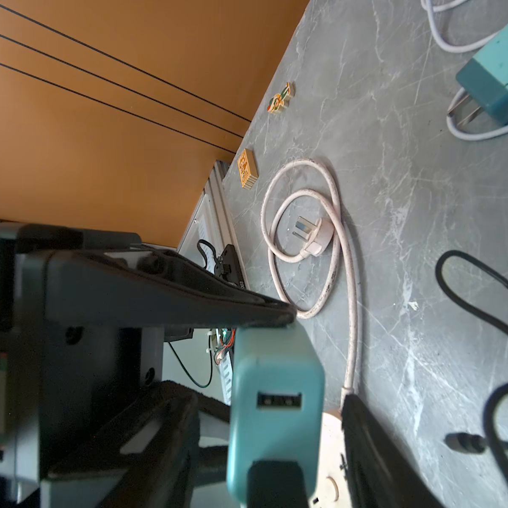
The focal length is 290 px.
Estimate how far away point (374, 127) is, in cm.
27.3
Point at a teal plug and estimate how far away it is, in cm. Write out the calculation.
Position in the image: (276, 396)
Edges: (231, 410), (321, 416)
Size in the image = sqrt((321 - 231)^2 + (416 - 410)^2) = 90 px
Actual size ≈ 2.5 cm
Distance from the camera = focal length * actual size / size in the image = 290 * 2.5 / 90 = 8.1 cm
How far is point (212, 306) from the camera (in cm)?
9.7
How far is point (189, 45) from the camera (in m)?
0.460
